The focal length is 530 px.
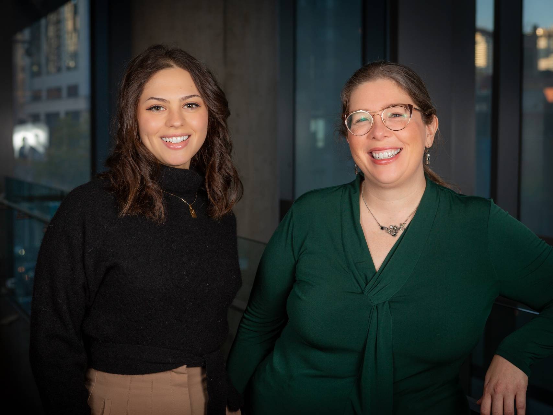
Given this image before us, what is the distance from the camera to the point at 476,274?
1.62m

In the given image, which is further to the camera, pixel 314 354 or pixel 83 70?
pixel 83 70

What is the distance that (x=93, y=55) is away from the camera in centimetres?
433

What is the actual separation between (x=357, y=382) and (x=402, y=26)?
224cm

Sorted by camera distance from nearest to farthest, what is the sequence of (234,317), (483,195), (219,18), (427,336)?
(427,336) → (234,317) → (483,195) → (219,18)

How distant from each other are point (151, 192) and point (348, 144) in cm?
72

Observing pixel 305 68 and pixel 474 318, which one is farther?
pixel 305 68

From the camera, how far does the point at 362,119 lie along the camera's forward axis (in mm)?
1785

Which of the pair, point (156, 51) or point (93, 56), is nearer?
point (156, 51)

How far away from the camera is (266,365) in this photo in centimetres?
185

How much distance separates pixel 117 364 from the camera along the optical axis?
158 cm

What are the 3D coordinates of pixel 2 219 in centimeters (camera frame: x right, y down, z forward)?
(-234, 10, 455)

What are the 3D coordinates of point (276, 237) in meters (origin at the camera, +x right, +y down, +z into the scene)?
(0.00, 0.11, 1.89)

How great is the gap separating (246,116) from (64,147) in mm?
1724

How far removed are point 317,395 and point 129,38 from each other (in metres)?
3.65

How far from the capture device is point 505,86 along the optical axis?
348cm

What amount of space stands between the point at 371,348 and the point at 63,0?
4.16 m

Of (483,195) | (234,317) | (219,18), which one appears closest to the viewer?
(234,317)

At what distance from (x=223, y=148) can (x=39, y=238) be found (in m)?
2.60

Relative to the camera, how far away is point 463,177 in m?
3.44

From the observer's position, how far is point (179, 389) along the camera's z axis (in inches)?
63.7

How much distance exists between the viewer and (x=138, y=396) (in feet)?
5.18

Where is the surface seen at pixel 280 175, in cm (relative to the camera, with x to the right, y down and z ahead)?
(4, -32, 539)
